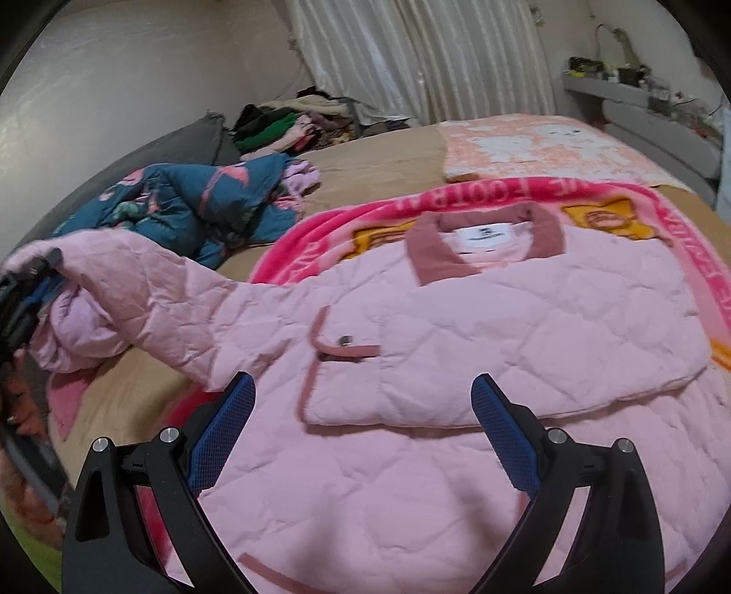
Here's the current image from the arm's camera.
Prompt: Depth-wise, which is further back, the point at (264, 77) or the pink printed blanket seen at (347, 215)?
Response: point at (264, 77)

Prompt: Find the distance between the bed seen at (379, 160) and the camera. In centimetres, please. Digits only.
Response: 93.7

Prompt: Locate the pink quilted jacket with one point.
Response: (411, 329)

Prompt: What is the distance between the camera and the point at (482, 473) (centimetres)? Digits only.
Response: 16.2

